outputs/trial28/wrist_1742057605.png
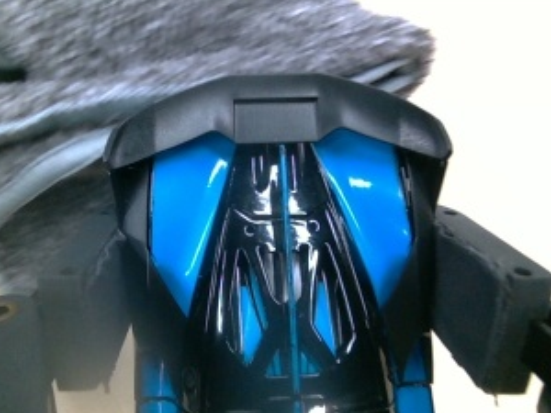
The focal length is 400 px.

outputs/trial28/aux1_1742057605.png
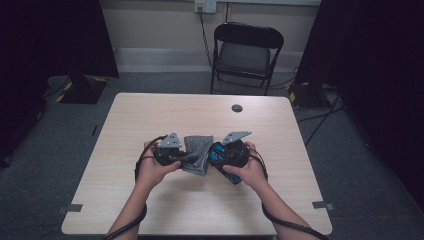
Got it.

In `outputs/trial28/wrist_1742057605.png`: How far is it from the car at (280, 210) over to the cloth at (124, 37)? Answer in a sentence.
Between the car at (280, 210) and the cloth at (124, 37), the distance is 58 mm.

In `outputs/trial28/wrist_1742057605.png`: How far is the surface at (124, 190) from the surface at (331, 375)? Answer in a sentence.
Taking depth into account, the surface at (124, 190) and the surface at (331, 375) are 52 mm apart.

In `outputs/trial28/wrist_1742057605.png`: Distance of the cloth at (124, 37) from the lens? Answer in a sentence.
The cloth at (124, 37) has a depth from the camera of 93 mm.

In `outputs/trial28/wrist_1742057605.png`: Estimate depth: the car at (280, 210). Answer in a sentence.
The camera is separated from the car at (280, 210) by 76 mm.

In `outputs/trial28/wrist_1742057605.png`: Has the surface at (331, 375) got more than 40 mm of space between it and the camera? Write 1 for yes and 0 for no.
1

